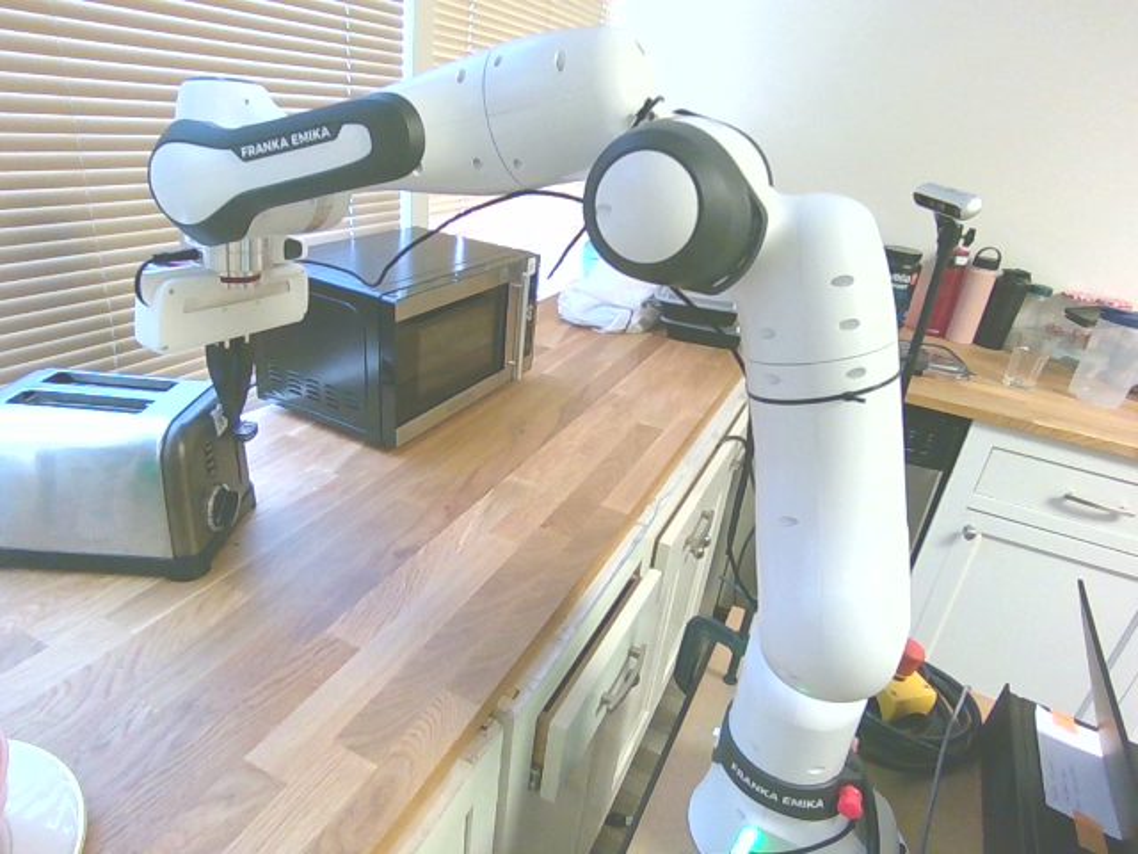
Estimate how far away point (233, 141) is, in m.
0.55
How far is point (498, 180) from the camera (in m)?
0.55
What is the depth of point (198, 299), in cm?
71.0
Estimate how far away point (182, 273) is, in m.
0.68
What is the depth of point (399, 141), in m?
0.51
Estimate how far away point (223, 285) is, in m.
0.73
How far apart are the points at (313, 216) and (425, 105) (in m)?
0.20
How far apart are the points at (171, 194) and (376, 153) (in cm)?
18.6
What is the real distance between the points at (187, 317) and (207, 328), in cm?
2.7
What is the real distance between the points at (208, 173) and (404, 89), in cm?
17.5
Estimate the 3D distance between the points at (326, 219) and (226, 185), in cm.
12.6
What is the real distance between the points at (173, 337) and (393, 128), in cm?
34.5
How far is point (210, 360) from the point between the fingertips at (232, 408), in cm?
6.6
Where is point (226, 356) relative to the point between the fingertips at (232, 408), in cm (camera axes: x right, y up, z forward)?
1.6, 5.5, -4.5
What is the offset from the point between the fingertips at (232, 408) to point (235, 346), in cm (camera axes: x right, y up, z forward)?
2.3, 6.8, -3.9
